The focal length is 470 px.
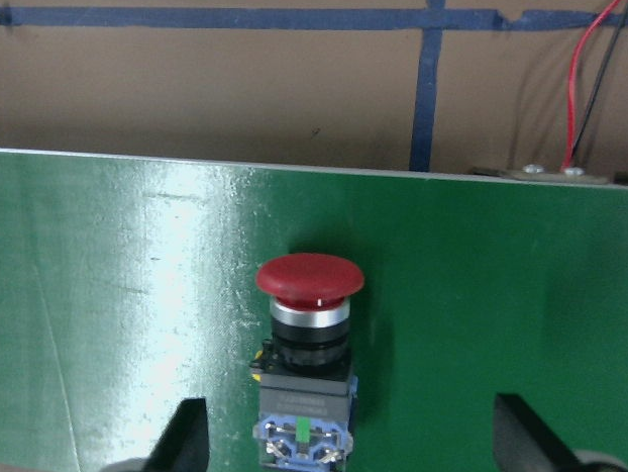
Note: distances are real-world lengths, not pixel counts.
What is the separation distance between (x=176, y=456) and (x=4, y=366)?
15.5 centimetres

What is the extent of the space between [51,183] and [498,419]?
7.66 inches

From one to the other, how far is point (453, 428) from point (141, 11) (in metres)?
0.26

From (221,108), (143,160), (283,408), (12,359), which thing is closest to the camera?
(283,408)

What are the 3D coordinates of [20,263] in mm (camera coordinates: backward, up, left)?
(-210, -12, 132)

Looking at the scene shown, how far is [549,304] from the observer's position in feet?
0.59

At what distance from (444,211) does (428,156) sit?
7.2cm

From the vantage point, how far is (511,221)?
0.578 feet

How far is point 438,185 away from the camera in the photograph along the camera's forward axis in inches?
6.99

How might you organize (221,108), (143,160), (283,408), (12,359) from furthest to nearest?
(221,108)
(12,359)
(143,160)
(283,408)

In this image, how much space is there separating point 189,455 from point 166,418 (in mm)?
96

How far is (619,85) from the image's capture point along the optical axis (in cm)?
22.5

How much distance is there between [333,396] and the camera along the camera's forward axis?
0.546ft

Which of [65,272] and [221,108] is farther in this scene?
[221,108]

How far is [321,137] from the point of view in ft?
0.82

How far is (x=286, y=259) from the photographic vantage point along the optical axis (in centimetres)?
18.2

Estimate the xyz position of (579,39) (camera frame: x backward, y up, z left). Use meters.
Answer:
(-0.225, 0.094, -0.127)

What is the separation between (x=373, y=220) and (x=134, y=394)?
133 mm

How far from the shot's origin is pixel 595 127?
230mm

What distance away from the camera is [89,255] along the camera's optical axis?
0.670 feet

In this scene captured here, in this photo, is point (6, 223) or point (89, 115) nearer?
point (6, 223)

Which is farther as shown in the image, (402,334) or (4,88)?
(4,88)

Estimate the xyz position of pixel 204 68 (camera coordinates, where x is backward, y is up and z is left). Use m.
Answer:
(-0.253, 0.090, 0.059)
